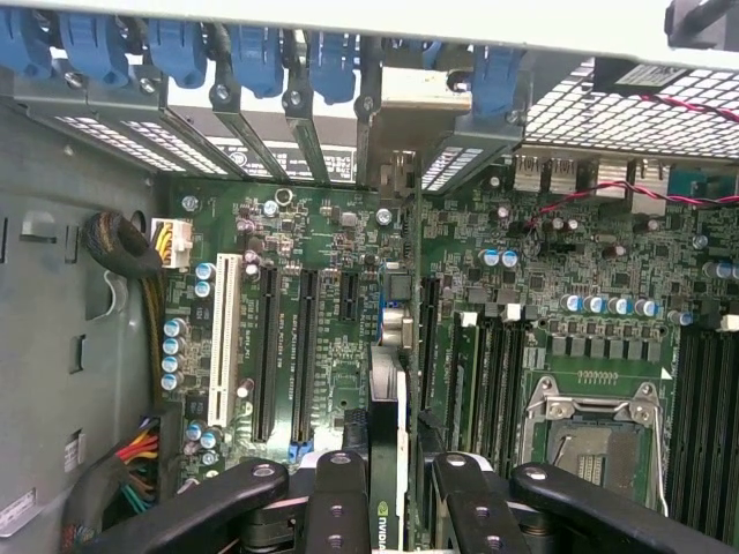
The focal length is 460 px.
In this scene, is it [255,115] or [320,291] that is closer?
[255,115]

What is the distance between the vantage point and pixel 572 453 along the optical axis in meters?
0.241

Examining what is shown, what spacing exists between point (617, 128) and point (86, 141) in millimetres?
198

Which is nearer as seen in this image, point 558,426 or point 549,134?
point 549,134

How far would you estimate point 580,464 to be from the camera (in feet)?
0.793

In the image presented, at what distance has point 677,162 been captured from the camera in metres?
0.210

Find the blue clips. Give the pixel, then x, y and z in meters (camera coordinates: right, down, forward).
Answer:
(255, 59), at (-0.028, -0.055, 0.111)

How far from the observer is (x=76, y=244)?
170 mm

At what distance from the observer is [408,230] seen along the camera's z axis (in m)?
0.236

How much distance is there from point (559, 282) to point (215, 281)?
17.9 cm

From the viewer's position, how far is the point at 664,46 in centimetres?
8.8

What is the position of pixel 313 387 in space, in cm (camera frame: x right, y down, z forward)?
(-2.9, 5.5, 23.7)

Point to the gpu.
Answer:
(387,428)

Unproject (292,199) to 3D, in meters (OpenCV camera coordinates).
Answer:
(-0.039, -0.043, 0.235)

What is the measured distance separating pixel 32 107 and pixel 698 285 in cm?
30.1

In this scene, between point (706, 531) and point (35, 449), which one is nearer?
point (35, 449)

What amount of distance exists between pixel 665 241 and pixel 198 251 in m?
0.247

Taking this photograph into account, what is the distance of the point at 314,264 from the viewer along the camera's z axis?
0.236 m

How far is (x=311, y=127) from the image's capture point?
13.7cm
